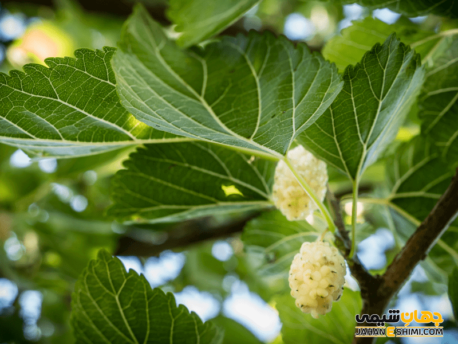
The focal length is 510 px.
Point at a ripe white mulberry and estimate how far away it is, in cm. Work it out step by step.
Pixel: (317, 277)
Edge pixels: (313, 317), (320, 241)
Size in pixels = sqrt((320 - 313)^2 + (317 - 241)^2) = 76 px
Actual size ≈ 2.4 cm
Depth = focal length * actual size / size in pixels = 510 * 2.4 / 76 = 16.1 cm
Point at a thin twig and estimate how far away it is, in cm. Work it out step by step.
Pixel: (347, 247)
Edge pixels: (327, 188), (367, 297)
Size in pixels = sqrt((367 - 327)^2 + (297 - 188)^2) = 116 px
Actual size ≈ 4.2 cm
Depth = focal length * actual size / size in pixels = 510 * 4.2 / 116 = 18.5 cm
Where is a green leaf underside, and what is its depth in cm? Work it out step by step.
Pixel: (223, 87)
Edge pixels: (115, 70), (330, 102)
Size in pixels = sqrt((330 - 115)^2 + (102 - 70)^2) = 217 px
Actual size ≈ 6.3 cm
Depth = focal length * actual size / size in pixels = 510 * 6.3 / 217 = 14.8 cm
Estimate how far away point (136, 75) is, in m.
0.140
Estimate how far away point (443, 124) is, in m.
0.217
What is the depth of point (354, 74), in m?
0.163
